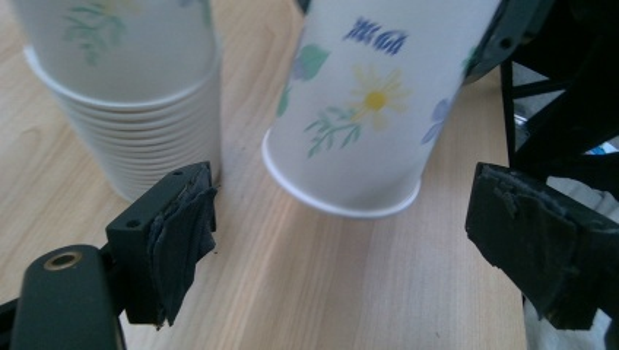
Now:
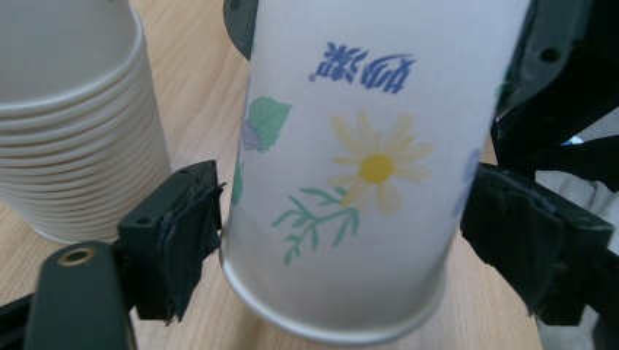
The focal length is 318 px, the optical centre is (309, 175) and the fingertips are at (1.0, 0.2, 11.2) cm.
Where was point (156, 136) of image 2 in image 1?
[215, 126]
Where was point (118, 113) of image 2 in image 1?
[192, 114]
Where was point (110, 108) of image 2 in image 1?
[186, 111]
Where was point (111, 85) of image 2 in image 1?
[191, 95]
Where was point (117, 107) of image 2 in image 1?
[192, 110]
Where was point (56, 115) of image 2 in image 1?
[146, 115]
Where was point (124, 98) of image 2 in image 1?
[199, 104]
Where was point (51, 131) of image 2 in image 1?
[139, 124]
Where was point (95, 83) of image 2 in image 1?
[179, 94]
